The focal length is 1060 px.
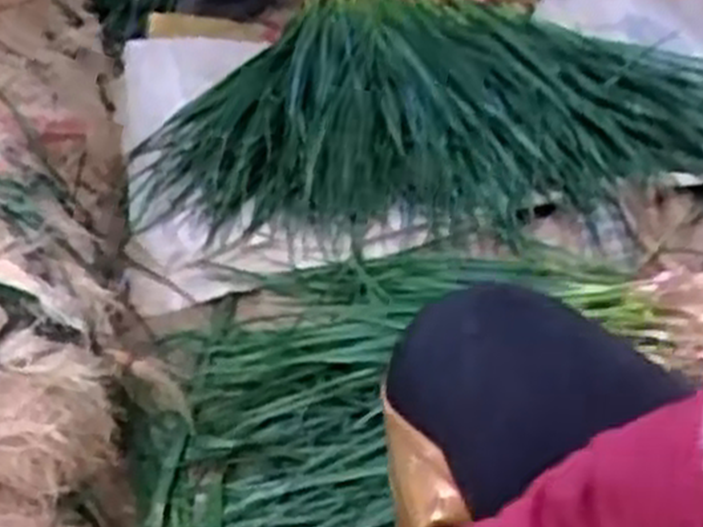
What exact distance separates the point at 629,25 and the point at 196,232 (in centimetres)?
79.2

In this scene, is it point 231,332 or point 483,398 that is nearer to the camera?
point 483,398

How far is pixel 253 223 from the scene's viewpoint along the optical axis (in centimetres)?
129.7

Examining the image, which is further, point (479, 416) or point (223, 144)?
point (223, 144)

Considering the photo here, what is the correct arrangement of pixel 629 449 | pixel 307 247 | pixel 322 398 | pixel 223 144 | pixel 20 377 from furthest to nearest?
pixel 223 144, pixel 307 247, pixel 322 398, pixel 20 377, pixel 629 449

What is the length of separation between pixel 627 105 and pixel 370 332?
2.016 ft

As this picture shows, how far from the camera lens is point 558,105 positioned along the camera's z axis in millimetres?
1384

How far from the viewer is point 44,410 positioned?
77.6cm

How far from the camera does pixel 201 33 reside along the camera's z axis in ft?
5.530

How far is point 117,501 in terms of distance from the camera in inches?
39.28

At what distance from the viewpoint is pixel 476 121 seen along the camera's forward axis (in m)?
1.329

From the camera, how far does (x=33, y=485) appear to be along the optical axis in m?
0.767

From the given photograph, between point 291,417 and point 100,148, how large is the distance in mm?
568

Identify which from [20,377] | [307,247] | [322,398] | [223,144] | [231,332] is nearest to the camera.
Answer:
[20,377]

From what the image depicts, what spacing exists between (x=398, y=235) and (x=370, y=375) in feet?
1.043

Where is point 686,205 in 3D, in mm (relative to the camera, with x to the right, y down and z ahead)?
(415, -72, 1320)

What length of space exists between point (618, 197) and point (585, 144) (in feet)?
0.302

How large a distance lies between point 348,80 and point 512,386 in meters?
0.936

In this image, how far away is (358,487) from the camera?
3.132 ft

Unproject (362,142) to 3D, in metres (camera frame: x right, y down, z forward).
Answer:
(0.014, -0.155, 1.364)

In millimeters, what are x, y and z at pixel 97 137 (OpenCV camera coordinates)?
(-334, -166, 1394)

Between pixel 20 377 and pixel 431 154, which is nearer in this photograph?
pixel 20 377

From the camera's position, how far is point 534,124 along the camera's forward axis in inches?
52.80
